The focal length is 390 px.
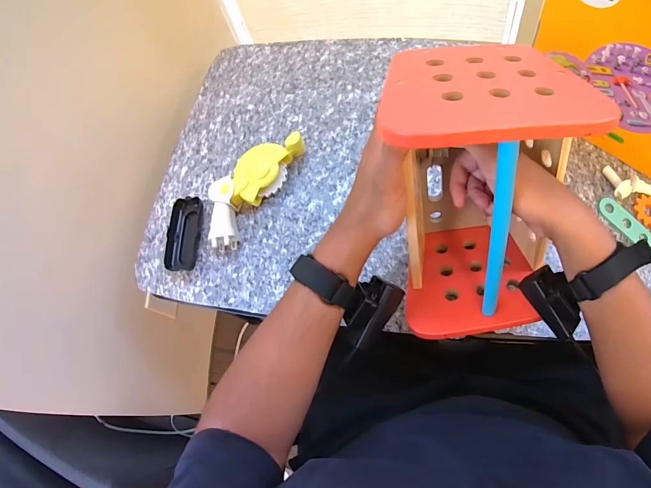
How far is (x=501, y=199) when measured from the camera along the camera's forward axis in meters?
0.267

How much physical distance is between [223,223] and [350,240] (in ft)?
0.808

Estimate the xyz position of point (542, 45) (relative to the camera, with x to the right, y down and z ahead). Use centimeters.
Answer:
(26.6, -25.8, 39.6)

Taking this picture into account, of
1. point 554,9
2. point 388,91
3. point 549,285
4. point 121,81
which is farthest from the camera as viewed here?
point 121,81

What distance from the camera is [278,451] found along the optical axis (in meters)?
0.332

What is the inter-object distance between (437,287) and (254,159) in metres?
0.302

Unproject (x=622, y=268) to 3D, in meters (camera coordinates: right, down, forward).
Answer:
(0.228, 0.021, 0.240)

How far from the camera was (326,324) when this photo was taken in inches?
13.41

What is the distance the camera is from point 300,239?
521 millimetres

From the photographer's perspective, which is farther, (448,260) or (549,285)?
(448,260)

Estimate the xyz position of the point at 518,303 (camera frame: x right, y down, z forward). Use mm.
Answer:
(204, 66, 380)

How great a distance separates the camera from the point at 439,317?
0.392 metres

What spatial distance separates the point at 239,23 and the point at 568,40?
955 mm

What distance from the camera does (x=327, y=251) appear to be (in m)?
0.339

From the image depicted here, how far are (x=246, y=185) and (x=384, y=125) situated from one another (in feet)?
1.051

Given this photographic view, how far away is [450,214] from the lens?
1.500 feet

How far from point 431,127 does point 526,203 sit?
11.0cm

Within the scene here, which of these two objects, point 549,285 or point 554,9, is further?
point 554,9

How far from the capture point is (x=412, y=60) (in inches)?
11.94

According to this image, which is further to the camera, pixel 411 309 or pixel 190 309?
pixel 190 309

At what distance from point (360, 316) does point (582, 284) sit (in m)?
0.197

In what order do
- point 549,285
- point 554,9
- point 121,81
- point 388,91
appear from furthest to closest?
point 121,81 → point 554,9 → point 549,285 → point 388,91

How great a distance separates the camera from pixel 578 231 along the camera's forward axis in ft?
0.864
